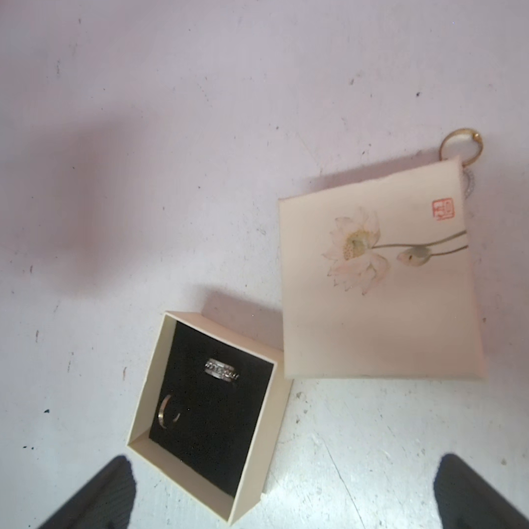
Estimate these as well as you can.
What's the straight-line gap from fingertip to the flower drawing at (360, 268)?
roughly 9.5 cm
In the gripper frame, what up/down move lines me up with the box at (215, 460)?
9.4 cm down
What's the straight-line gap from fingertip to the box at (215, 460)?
roughly 12.9 cm
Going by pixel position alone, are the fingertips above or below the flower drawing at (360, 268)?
below
